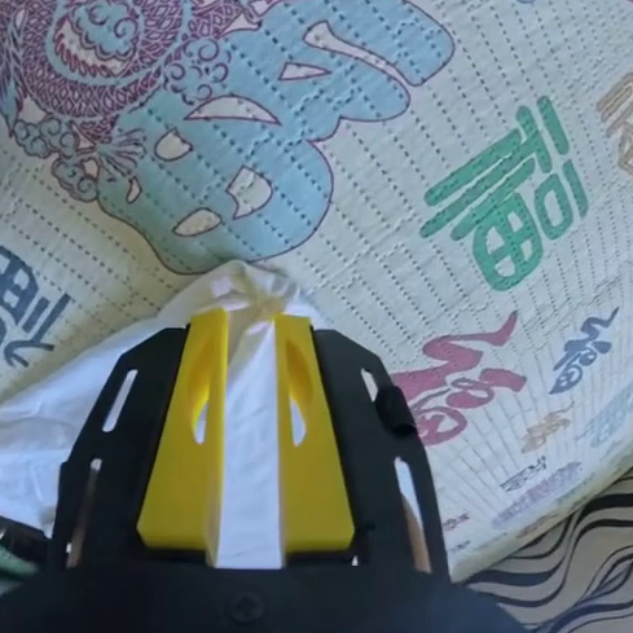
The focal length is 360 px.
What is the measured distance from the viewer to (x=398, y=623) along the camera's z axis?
43 mm

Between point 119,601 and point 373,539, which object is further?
point 373,539

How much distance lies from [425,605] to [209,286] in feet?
0.482

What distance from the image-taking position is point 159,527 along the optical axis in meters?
0.054

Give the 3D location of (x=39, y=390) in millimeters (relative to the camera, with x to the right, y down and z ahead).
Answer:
(-164, 44, 172)

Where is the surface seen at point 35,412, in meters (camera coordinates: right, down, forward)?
(-0.177, 0.062, 0.180)

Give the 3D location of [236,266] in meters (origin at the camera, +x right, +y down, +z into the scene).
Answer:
(-0.037, -0.024, 0.164)

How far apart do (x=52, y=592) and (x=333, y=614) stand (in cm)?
4.4

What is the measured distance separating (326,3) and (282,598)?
0.602 ft

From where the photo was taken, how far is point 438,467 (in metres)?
0.322

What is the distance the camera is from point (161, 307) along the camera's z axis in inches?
6.69

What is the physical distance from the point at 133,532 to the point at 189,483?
1.5cm

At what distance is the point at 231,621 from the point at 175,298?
5.88 inches

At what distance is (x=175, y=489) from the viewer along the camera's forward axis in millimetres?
61

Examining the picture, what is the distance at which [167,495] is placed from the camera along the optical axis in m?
0.060

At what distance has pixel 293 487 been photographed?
6.7 centimetres

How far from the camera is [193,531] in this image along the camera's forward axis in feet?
0.181

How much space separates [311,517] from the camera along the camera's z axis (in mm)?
62

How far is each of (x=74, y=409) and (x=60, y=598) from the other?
0.187 meters
